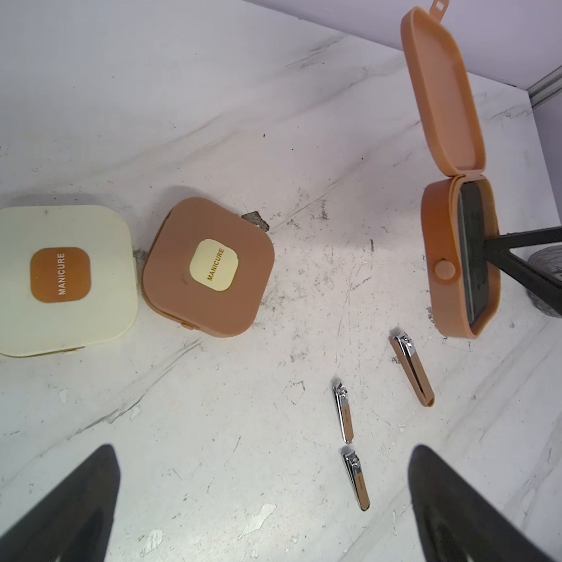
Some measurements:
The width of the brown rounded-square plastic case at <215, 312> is 10.7 cm.
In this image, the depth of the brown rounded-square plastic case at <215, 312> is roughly 28.9 cm.
